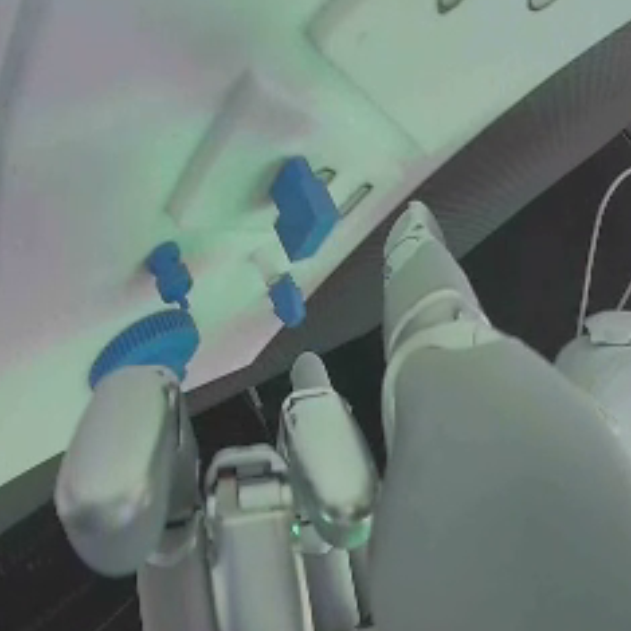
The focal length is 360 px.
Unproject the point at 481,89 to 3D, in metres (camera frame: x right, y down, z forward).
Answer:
(0.079, -0.098, 0.165)

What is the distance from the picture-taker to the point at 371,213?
0.245m

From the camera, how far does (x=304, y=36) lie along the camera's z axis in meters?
0.100

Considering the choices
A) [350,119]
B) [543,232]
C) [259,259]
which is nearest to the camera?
[350,119]

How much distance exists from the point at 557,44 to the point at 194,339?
234mm

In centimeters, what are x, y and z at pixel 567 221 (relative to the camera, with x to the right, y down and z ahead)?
(45.2, -16.2, 55.8)

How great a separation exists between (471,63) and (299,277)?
6.28 inches

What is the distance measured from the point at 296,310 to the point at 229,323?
0.049 metres

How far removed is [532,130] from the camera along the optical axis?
0.859 feet

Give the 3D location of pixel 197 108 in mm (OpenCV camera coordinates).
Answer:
(-36, -48, 102)

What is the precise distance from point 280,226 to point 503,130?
0.650 ft

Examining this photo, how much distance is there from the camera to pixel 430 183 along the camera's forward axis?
0.258m

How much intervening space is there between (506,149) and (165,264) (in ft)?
0.890

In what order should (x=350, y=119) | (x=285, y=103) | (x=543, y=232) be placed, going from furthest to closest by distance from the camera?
1. (x=543, y=232)
2. (x=350, y=119)
3. (x=285, y=103)

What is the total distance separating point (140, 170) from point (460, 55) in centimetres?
12.2

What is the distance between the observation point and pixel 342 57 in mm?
107

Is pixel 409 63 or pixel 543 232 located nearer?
pixel 409 63

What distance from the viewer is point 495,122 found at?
0.219 metres

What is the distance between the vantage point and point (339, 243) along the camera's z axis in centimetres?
25.6

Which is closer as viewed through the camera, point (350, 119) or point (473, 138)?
point (350, 119)

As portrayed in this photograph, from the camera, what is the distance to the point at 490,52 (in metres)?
0.138

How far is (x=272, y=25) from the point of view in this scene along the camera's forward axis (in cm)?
9.2

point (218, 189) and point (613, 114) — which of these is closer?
point (218, 189)
